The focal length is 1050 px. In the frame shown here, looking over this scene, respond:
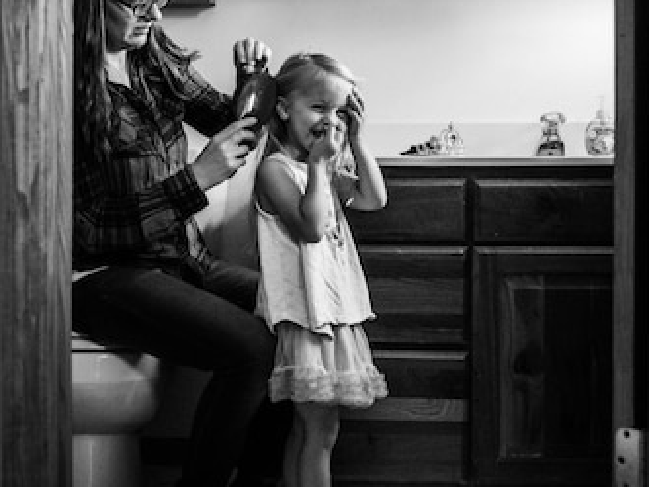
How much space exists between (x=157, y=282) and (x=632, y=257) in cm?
95

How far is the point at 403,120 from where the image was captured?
269 centimetres

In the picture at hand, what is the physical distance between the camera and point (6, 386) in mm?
1200

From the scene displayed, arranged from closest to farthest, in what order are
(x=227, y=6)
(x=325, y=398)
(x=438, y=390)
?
(x=325, y=398)
(x=438, y=390)
(x=227, y=6)

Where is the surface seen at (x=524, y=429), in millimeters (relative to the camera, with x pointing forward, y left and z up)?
(2223, -415, -384)

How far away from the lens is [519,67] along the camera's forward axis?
269 cm

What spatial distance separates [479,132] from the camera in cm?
267

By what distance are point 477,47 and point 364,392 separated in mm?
1149

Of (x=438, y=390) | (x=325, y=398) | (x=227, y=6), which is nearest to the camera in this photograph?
(x=325, y=398)

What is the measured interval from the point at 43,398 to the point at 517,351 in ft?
4.09

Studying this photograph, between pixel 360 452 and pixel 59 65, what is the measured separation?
4.15ft

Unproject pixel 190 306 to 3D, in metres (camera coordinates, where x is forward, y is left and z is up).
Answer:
(1.92, 0.25, -0.11)

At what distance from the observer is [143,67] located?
216 centimetres

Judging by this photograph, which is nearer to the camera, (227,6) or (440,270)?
(440,270)

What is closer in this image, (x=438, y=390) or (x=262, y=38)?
(x=438, y=390)

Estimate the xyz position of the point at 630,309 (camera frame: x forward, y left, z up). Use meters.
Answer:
(1.28, -0.37, -0.08)

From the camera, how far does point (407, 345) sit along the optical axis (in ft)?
7.31

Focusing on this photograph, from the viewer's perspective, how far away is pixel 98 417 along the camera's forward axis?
2.00 m

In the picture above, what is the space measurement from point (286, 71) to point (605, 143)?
0.88m

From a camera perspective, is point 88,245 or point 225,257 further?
point 225,257

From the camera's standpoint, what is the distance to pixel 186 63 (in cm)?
226

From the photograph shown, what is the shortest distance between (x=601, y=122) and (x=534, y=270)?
56 centimetres

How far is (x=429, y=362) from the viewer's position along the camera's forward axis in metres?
2.22
